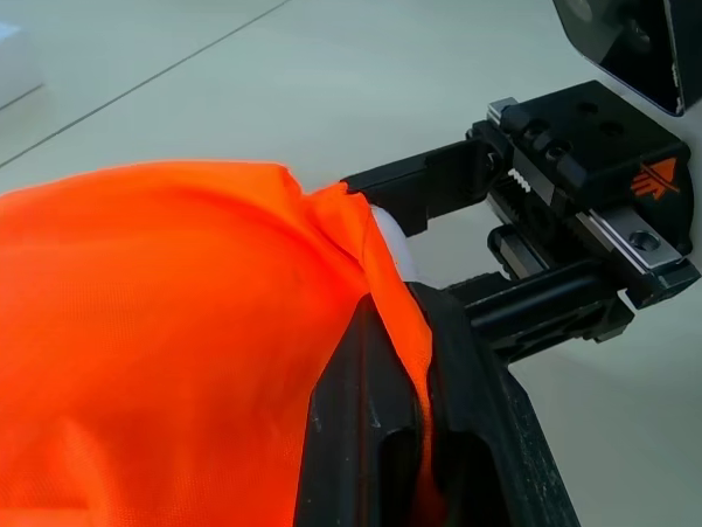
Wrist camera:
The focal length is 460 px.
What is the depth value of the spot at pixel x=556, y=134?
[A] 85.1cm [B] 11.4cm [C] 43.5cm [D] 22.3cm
[B] 11.4cm
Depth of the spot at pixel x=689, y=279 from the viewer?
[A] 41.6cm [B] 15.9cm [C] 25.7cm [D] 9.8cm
[D] 9.8cm
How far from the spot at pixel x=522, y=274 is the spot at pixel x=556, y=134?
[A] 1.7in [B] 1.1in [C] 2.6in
[A] 1.7in
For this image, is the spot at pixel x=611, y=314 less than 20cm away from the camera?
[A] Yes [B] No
[A] Yes
